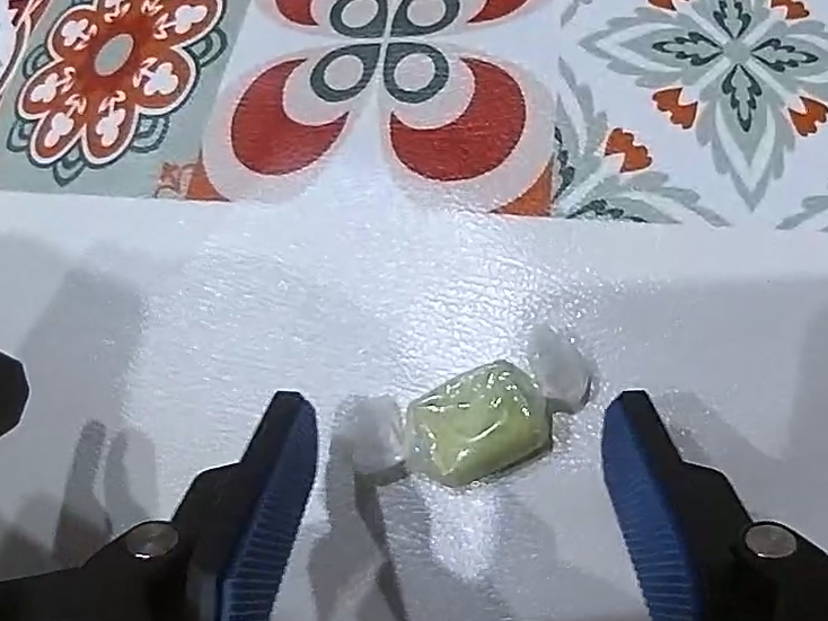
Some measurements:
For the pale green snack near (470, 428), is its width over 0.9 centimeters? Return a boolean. True
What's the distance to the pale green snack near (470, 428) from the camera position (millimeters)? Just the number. 129
